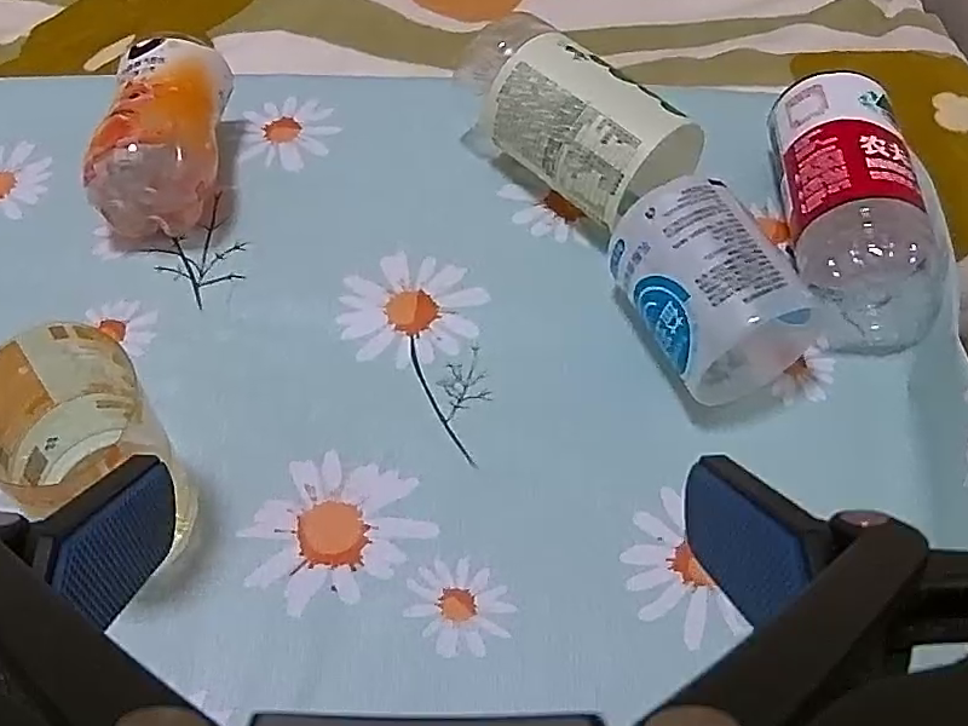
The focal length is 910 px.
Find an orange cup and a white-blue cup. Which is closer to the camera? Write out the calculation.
Orange cup: pixel (163, 139), depth: about 37.2 cm
White-blue cup: pixel (713, 287), depth: about 31.9 cm
Depths: 31.9 < 37.2
Closer to the camera: white-blue cup
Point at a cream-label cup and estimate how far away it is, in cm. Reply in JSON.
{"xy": [575, 117], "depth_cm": 37.9}
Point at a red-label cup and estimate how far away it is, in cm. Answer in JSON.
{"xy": [858, 202], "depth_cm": 34.6}
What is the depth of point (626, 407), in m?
0.351
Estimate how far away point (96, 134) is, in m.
0.380
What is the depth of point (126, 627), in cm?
29.0
